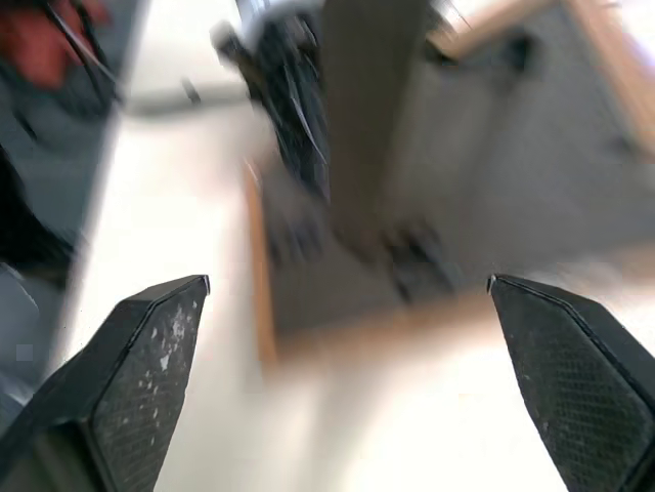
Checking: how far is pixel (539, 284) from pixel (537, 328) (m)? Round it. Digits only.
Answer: 0.01
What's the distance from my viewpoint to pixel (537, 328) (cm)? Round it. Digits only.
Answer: 8
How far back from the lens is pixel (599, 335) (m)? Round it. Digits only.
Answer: 0.07
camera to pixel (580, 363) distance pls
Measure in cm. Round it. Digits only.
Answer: 7
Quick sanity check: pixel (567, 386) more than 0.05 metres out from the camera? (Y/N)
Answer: Y
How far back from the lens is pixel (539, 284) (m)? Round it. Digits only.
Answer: 0.09
